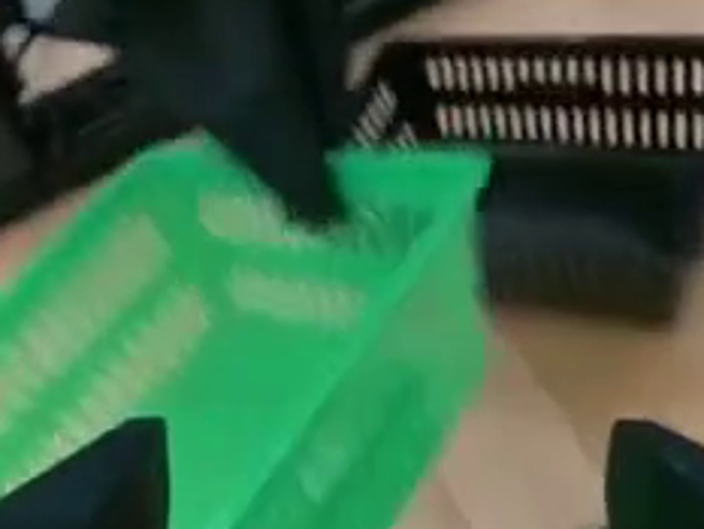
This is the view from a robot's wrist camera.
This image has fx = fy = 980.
Q: Give me the range from the camera to point (306,89).
[A] 15.7 in [B] 9.4 in
A: B
Q: Point (696,352) is how far from the camera?
[A] 8.3 in [B] 22.5 in [C] 5.0 in [D] 13.6 in
A: D
Q: Camera-to-point (436,216) range?
[A] 4.1 in [B] 0.9 in [C] 9.1 in [D] 1.9 in
A: C
